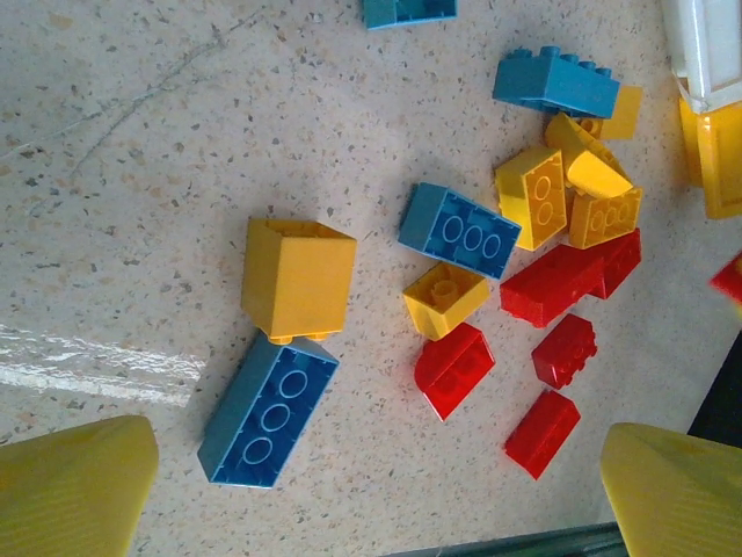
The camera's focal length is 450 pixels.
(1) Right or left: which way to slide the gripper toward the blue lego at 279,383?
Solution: Left
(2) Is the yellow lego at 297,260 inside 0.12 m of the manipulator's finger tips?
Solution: Yes
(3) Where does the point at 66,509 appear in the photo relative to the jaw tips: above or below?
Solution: Below
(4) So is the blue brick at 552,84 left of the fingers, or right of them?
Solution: Right
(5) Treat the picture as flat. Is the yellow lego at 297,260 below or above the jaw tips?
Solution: Above
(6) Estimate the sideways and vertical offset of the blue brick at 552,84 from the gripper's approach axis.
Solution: Right: 81 mm; up: 58 mm
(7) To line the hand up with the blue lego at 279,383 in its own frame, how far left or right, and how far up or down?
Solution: Left: 40 mm; down: 50 mm
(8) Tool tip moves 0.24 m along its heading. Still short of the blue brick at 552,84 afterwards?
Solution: No
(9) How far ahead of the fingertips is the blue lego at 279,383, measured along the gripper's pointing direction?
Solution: 77 mm
